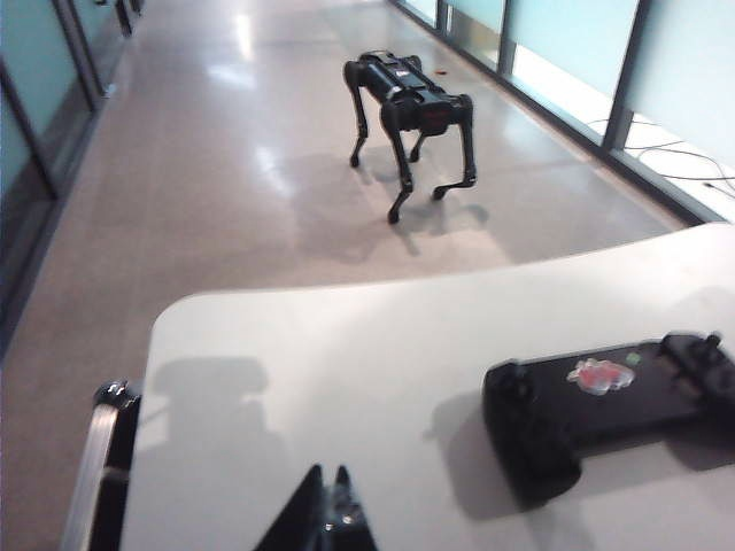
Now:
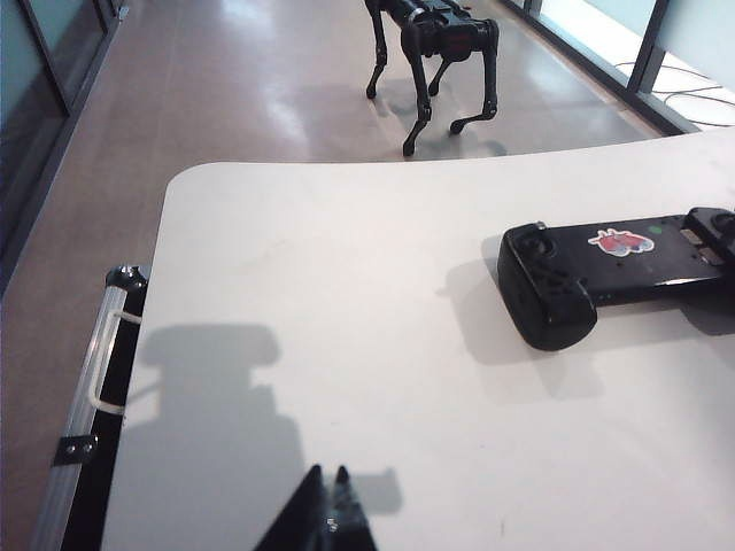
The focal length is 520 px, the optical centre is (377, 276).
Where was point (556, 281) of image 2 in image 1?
[539, 431]
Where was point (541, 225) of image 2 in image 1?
[520, 368]
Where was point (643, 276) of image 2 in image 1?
[623, 414]
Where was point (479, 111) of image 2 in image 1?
[460, 179]
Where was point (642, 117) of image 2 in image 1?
[617, 174]
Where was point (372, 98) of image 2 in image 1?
[356, 166]
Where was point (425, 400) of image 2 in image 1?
out of view
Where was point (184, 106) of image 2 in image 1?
[172, 182]
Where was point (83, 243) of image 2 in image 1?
[71, 331]
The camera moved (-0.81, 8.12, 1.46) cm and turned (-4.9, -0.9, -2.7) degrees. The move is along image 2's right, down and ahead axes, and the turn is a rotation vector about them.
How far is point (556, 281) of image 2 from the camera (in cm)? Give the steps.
Match in image 1: (539, 431)
Lens distortion: small
Corrected for the turn = (539, 431) rotated by (4.9, 0.9, 2.7) degrees = (538, 392)
Disparity in y = 392 − 281 = 111 px
Pixels from centre = 392 − 276 = 116 px
Depth = (focal length × move down − pixels from centre × move ahead) ÷ disparity = (520 × 8.12 − 116 × 1.46) ÷ 111 = (4222.4 − 169.36) ÷ 111 = 4053.04 ÷ 111 = 36.5 cm
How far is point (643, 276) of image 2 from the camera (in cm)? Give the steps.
Match in image 1: (623, 414)
Lens distortion: small
Corrected for the turn = (623, 414) rotated by (4.9, 0.9, 2.7) degrees = (622, 380)
Disparity in y = 380 − 276 = 104 px
Pixels from centre = 380 − 276 = 104 px
Depth = (focal length × move down − pixels from centre × move ahead) ÷ disparity = (520 × 8.12 − 104 × 1.46) ÷ 104 = (4222.4 − 151.84) ÷ 104 = 4070.56 ÷ 104 = 39.1 cm
